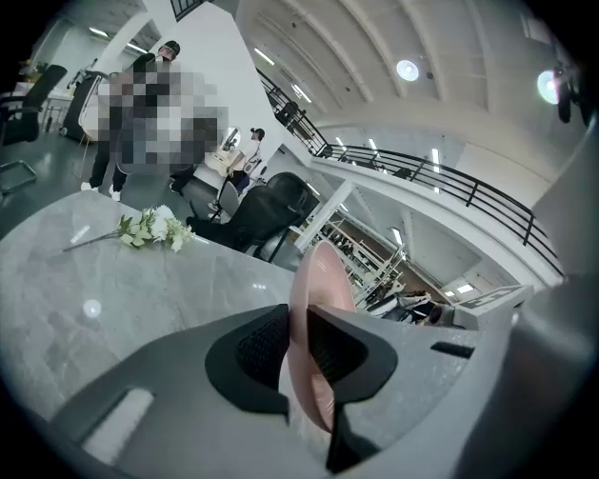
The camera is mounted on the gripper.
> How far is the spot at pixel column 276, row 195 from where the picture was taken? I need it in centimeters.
Approximately 73.4 cm.
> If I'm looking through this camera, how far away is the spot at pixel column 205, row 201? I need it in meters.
Approximately 2.395 m.
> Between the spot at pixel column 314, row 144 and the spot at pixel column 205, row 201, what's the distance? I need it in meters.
It comes to 4.413 m.
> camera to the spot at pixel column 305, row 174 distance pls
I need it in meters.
Its depth is about 5.409 m.
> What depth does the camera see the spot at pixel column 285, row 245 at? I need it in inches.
142.4 in or so.
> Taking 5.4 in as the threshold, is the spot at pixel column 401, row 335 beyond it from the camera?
No.
